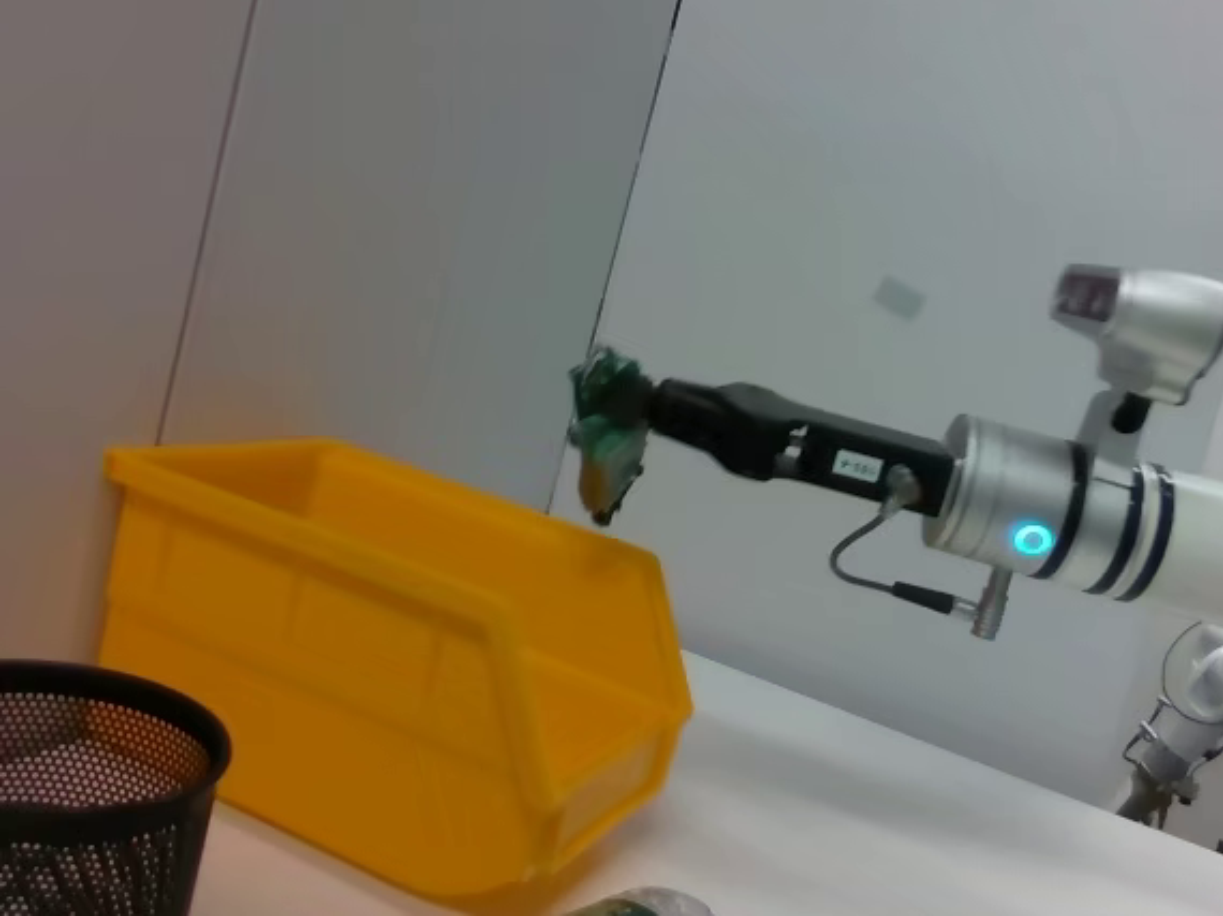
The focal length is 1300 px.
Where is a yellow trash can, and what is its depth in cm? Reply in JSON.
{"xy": [389, 638], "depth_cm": 46.6}
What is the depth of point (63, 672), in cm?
34.4
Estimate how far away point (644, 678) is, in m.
0.567
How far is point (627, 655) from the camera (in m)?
0.569
